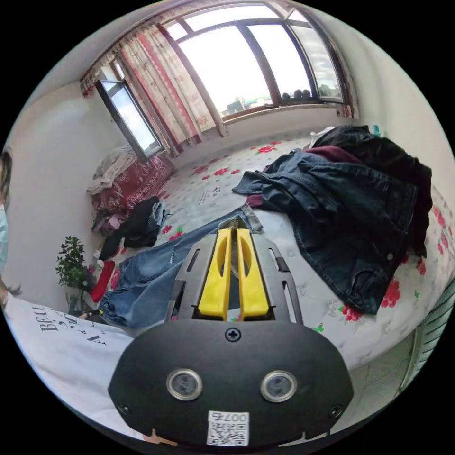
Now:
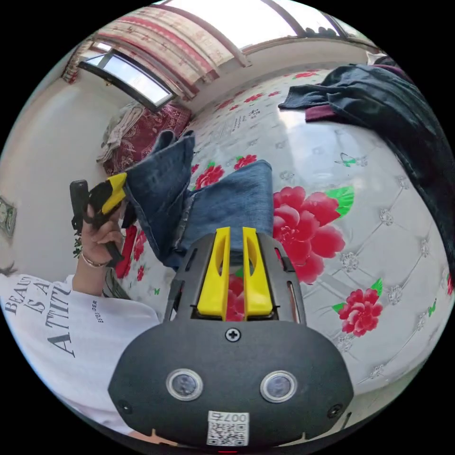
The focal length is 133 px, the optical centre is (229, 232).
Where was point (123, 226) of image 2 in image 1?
[100, 257]
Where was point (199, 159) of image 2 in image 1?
[172, 222]
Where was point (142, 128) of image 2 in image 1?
[131, 175]
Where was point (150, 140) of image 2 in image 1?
[135, 187]
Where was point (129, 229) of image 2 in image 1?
[106, 263]
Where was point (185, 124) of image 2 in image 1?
[166, 178]
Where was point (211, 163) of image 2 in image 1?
[180, 228]
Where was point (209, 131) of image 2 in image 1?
[183, 195]
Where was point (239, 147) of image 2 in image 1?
[199, 221]
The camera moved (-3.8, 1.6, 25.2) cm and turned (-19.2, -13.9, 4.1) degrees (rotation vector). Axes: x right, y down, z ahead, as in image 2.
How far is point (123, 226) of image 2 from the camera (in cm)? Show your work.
Match in image 1: (100, 257)
Lens distortion: too large to triangulate
Depth by eye ≈ 89.2 cm
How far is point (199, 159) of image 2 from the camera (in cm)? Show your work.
Match in image 1: (172, 222)
Lens distortion: too large to triangulate
Depth by eye ≈ 56.3 cm
